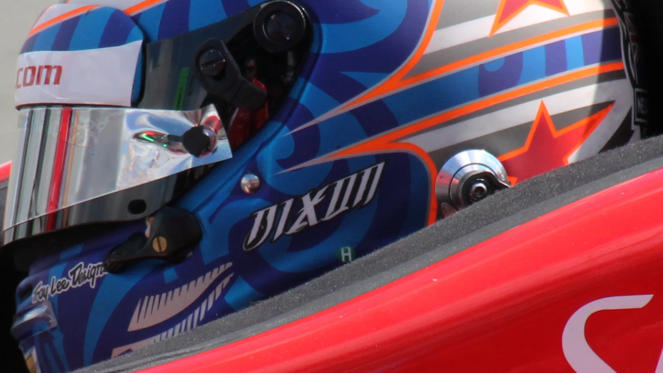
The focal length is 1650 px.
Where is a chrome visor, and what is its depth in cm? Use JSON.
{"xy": [103, 164], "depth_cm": 76.6}
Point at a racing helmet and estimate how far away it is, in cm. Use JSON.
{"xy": [300, 76], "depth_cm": 75.7}
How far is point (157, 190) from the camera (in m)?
0.763
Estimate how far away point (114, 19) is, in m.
0.770
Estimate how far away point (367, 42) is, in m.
0.751
